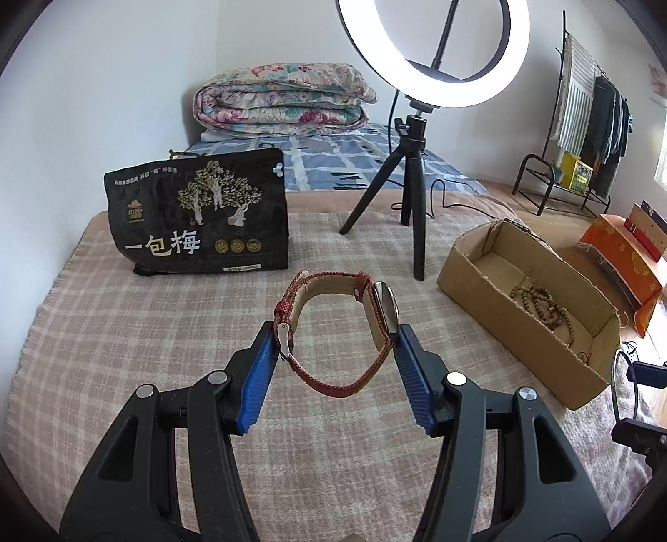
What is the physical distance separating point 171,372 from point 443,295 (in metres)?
0.313

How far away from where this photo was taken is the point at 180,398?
0.215 ft

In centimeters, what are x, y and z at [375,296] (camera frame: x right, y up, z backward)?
(1.9, -1.5, -11.5)

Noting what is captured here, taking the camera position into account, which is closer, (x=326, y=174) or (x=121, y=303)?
(x=121, y=303)

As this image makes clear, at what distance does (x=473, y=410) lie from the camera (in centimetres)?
5.8

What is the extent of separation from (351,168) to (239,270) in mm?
487

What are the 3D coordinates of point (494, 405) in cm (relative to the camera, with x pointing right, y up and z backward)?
(5.1, -4.5, -6.1)

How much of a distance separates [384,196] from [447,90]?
28.4cm

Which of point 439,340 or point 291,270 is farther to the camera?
point 291,270

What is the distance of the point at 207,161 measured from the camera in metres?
0.224

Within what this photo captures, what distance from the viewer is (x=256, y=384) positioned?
8.0 cm

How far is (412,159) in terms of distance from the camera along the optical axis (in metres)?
0.281

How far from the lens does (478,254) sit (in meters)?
0.344

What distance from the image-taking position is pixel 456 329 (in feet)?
0.835

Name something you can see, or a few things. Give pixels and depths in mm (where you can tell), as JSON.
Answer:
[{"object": "small tripod", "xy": [416, 201], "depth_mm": 298}, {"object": "black snack bag", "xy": [200, 212], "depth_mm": 256}, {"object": "ring light", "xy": [433, 50]}, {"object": "red-strapped watch", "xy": [337, 329], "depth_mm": 250}]

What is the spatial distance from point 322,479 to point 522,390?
157 millimetres

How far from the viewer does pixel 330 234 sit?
0.381 metres

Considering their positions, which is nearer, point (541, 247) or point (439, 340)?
point (439, 340)
